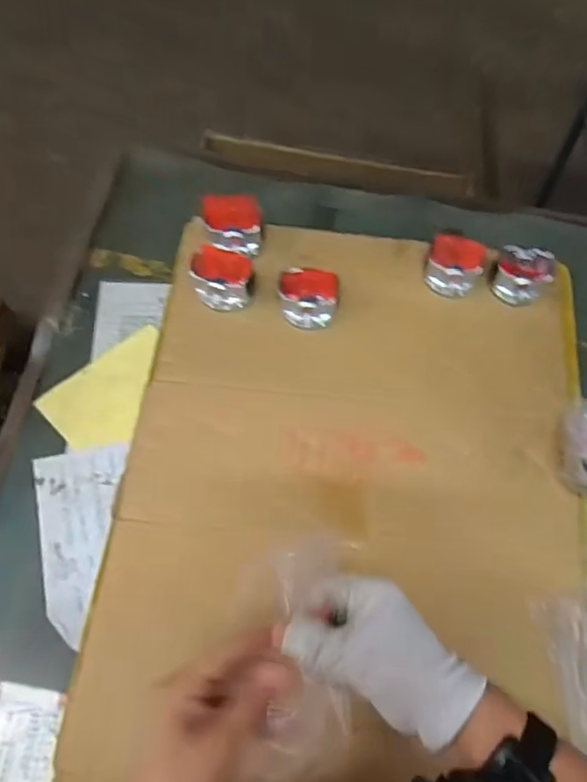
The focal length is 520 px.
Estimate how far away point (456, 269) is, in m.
0.63
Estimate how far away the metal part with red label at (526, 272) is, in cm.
65.9
